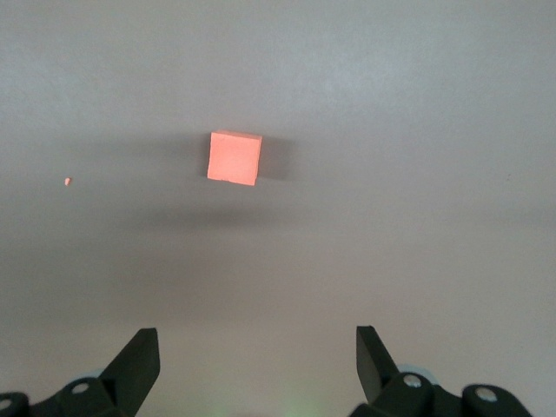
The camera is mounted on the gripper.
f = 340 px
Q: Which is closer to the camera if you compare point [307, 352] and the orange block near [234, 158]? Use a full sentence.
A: Of point [307, 352] and the orange block near [234, 158], the shallower in depth is the orange block near [234, 158].
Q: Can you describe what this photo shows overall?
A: A plain grey surface is seen from above, with an orange-pink block resting on it and a tiny bit of similar colour off to the left. Two black gripper fingers reach in from the bottom corners. The rest of the surface is empty apart from soft shadows.
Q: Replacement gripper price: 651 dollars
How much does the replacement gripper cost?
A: The replacement gripper costs 651 dollars.
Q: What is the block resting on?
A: The block is resting on a plain grey surface.
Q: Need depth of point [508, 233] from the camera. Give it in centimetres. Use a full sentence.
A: The camera's distance to point [508, 233] comes out to 50.4 centimetres.
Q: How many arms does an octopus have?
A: Eight arms
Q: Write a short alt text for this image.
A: A robot gripper's black fingers face a small orange-pink block on a bare grey surface.
